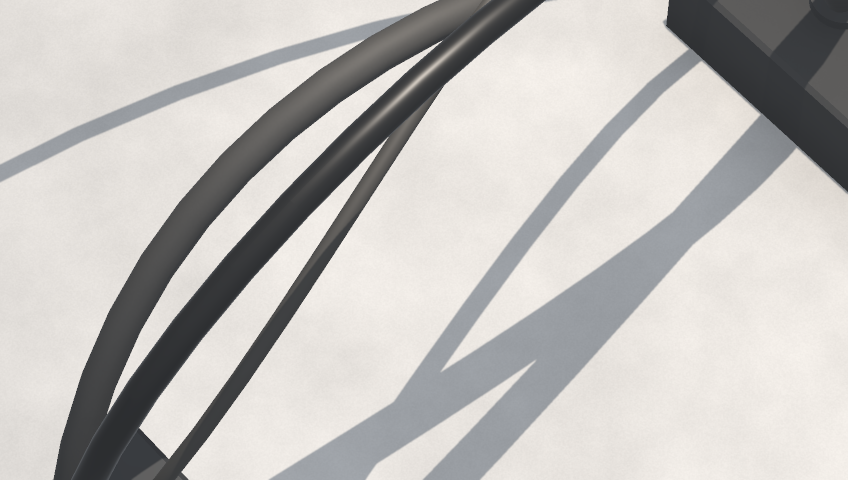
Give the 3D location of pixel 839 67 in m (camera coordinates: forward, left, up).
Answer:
(1.335, -0.158, 0.066)

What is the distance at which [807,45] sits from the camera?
52.73 inches

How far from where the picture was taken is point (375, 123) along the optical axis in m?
1.028

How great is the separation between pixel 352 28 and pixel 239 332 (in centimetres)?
14.0

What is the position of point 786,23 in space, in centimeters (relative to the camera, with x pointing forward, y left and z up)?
(134.4, -13.9, 8.3)

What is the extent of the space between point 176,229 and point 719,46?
13.72 inches

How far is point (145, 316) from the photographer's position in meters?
1.103

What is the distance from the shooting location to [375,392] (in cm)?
132.8

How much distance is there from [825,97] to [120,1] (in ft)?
0.942

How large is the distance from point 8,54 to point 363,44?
345 mm

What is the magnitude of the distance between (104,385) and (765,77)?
1.150ft

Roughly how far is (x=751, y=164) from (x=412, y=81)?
364 millimetres

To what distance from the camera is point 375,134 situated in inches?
40.46

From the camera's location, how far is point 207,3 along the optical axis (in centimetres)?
140.5

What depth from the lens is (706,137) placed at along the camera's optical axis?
1376 mm

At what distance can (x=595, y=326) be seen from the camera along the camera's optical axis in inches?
52.75

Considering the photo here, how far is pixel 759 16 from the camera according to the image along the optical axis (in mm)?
1345

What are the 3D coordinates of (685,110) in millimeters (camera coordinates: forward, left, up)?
(1381, -103, 51)
